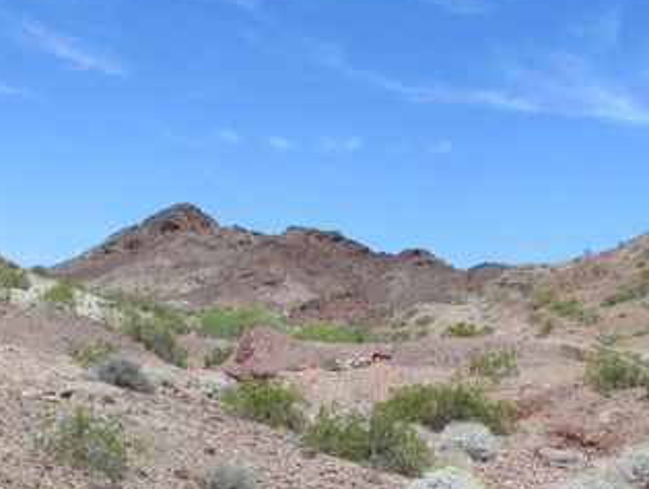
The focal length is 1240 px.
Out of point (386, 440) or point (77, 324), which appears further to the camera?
point (77, 324)

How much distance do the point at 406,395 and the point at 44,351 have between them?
6437 millimetres

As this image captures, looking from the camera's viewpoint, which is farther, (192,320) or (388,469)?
(192,320)

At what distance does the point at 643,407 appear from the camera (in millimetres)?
19132

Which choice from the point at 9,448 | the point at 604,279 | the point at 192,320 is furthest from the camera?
the point at 604,279

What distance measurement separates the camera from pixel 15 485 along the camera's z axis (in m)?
10.6

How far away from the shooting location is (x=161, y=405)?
15.4 metres

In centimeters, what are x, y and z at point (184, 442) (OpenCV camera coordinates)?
(-155, 218, 1349)

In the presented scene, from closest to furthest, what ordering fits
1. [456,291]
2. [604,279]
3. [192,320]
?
[192,320] < [604,279] < [456,291]

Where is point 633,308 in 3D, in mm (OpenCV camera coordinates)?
(10878, 2267, 43745)

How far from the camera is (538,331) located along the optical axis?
4270 cm

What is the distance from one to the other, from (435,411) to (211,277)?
198 feet

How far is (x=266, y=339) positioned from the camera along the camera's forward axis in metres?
27.4

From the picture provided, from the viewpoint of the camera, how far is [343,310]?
2590 inches

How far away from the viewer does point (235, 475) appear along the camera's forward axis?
12252mm

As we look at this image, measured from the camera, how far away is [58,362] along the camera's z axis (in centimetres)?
1835

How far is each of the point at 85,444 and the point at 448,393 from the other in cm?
833

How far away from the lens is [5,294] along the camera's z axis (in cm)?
2879

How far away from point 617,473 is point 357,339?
25.7 metres

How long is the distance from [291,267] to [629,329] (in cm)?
4150

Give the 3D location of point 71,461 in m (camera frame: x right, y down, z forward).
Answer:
(-2.39, 2.04, 11.51)

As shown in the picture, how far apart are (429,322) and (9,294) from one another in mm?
24449

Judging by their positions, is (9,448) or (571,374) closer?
(9,448)
